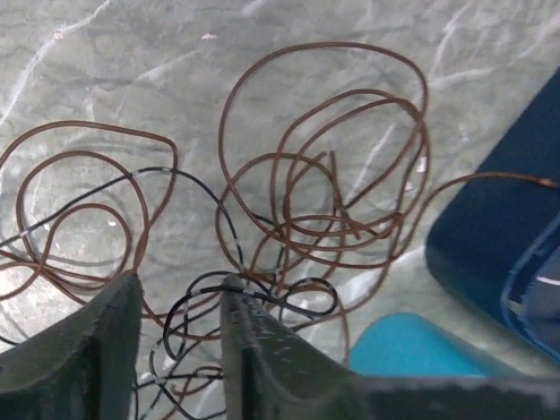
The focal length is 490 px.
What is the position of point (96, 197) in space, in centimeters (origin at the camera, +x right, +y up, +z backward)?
(-7.5, 0.5, -19.1)

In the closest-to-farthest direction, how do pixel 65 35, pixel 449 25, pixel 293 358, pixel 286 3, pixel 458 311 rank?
pixel 293 358
pixel 65 35
pixel 286 3
pixel 449 25
pixel 458 311

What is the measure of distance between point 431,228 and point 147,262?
131mm

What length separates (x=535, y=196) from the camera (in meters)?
0.20

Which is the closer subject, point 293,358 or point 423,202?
point 293,358

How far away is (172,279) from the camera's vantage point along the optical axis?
210 mm

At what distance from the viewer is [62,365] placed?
7.1 centimetres

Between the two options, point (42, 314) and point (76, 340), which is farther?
point (42, 314)

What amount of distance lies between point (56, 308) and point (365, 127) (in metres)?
0.15

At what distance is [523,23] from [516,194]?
2.87 inches

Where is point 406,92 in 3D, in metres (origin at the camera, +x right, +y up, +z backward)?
(0.052, 0.049, -0.216)

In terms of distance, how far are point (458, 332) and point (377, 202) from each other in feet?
0.28

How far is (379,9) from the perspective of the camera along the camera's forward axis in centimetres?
20.4

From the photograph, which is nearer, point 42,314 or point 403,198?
point 42,314

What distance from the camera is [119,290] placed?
117 millimetres

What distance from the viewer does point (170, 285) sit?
21.1 centimetres

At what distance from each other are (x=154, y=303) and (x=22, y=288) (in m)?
0.06

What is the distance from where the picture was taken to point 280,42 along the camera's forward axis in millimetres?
196

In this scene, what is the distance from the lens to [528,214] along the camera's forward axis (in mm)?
199

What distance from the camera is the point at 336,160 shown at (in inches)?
8.50

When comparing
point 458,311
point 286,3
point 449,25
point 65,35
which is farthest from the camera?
point 458,311

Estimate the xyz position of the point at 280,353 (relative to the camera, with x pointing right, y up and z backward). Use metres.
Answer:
(0.000, -0.025, -0.085)

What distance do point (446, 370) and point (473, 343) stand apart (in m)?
0.07
